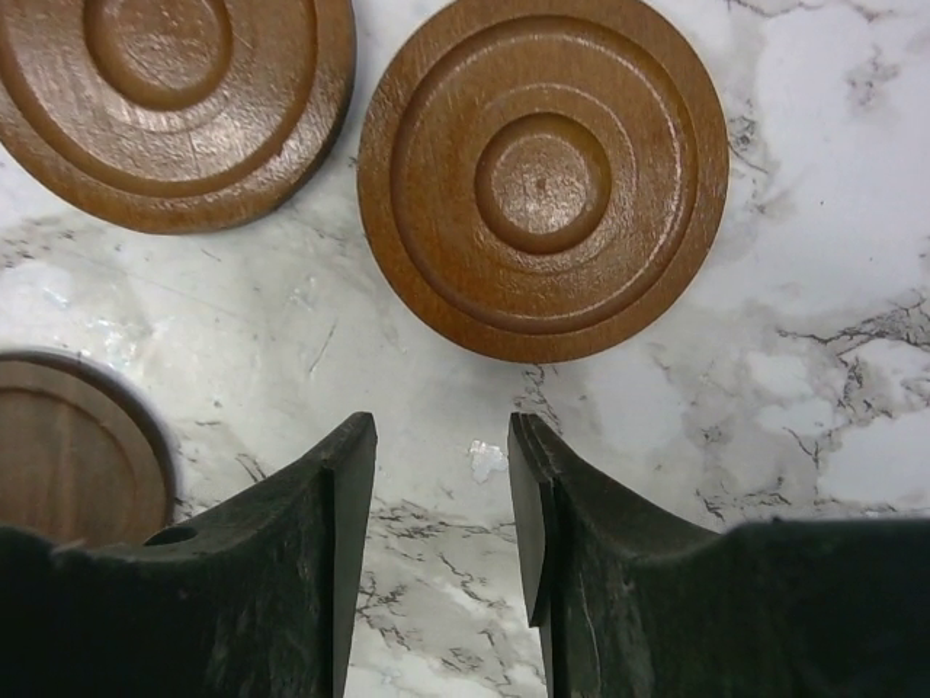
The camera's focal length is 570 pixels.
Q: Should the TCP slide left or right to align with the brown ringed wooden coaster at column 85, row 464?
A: Left
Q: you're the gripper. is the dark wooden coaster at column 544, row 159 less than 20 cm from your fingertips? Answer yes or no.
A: Yes
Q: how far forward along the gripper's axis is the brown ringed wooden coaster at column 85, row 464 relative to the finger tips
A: Roughly 13 mm
